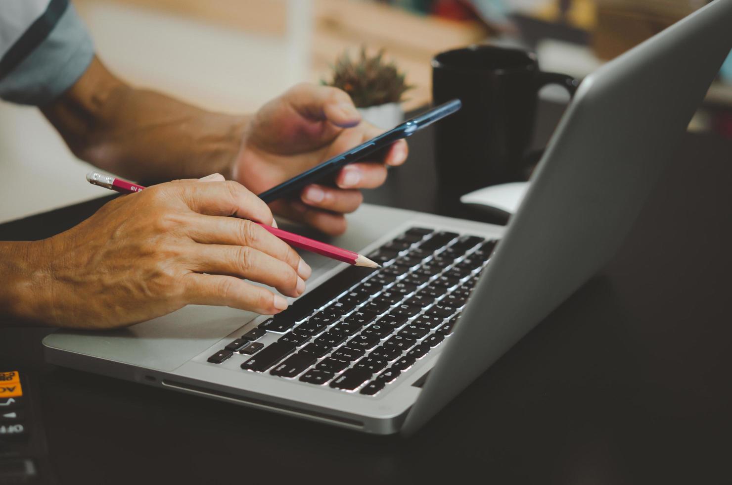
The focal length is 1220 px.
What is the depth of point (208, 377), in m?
0.65
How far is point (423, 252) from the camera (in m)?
0.83
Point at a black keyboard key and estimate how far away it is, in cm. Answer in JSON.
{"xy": [325, 292], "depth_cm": 76.1}
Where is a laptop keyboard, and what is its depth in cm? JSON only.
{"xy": [370, 315], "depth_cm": 72.7}
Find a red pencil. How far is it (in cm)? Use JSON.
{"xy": [275, 231], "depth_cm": 74.0}
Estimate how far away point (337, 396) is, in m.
0.63
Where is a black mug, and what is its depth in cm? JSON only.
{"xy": [487, 114], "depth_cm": 98.1}
